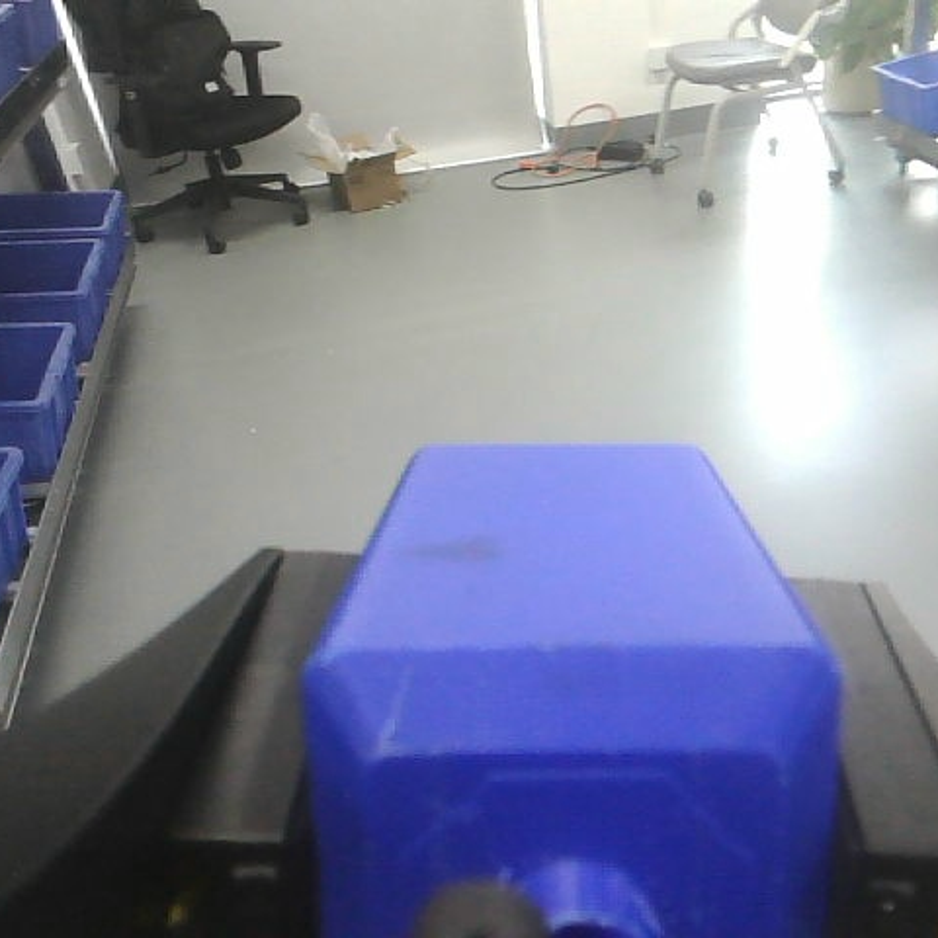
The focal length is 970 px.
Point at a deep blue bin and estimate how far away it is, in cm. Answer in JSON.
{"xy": [573, 684], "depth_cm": 7.3}
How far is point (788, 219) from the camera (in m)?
3.057
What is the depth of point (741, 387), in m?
2.204
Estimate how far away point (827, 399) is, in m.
2.126
